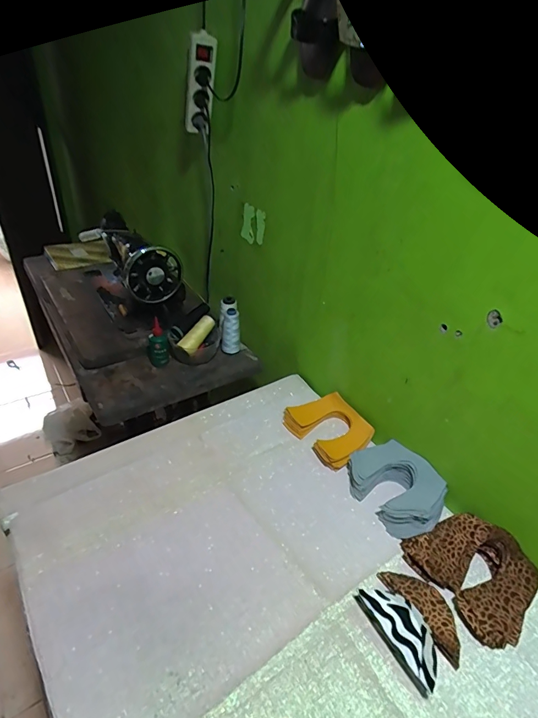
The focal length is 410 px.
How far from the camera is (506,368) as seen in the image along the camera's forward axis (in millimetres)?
523

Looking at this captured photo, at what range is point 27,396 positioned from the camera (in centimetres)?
188.8

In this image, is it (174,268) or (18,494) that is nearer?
(18,494)

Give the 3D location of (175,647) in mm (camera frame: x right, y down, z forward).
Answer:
(-115, 356, 507)

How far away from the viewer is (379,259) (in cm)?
65.2

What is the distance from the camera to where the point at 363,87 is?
22.12 inches

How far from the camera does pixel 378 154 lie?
593mm

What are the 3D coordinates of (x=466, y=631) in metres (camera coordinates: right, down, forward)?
(0.258, 0.356, 0.536)

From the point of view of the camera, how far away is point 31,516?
62.3 cm

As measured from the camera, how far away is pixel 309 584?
576 mm

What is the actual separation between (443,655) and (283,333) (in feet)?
2.079

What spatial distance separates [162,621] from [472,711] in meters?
0.381

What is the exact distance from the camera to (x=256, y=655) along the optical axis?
19.94 inches

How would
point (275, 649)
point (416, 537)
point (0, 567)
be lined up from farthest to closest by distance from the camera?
point (0, 567)
point (416, 537)
point (275, 649)

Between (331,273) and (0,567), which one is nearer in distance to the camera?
(331,273)

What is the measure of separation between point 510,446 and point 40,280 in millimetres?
1144

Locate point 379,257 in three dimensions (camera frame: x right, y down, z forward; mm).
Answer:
(175, -160, 649)

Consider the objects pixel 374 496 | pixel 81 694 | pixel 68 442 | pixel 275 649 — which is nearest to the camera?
pixel 81 694

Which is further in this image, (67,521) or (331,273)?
(331,273)

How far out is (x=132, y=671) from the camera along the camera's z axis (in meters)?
0.480

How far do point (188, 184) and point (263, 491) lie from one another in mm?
837

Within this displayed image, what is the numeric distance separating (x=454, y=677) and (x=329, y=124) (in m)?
0.773

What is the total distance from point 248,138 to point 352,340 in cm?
45.4
